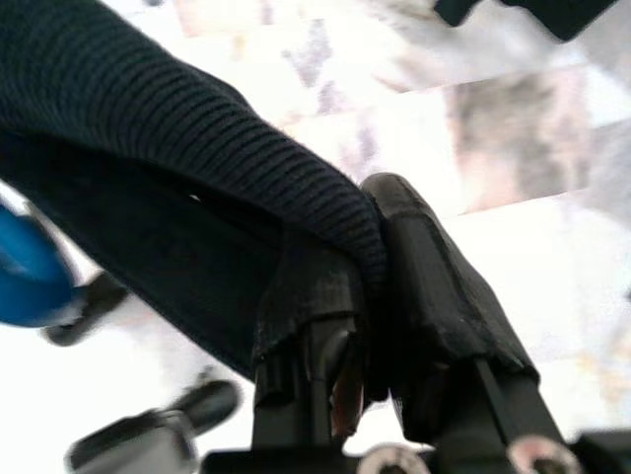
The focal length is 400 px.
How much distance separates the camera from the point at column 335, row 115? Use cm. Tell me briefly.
The camera is separated from the point at column 335, row 115 by 89.0 cm.

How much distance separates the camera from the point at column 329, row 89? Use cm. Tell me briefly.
The camera is separated from the point at column 329, row 89 by 91.1 cm.

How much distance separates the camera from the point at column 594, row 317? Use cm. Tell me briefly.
The camera is separated from the point at column 594, row 317 by 82.0 cm.

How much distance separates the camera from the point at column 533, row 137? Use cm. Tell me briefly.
The camera is separated from the point at column 533, row 137 by 93.3 cm.

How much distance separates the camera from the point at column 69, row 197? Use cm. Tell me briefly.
The camera is separated from the point at column 69, row 197 by 10.4 cm.

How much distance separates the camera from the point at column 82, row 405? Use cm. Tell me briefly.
The camera is separated from the point at column 82, row 405 by 68.0 cm.

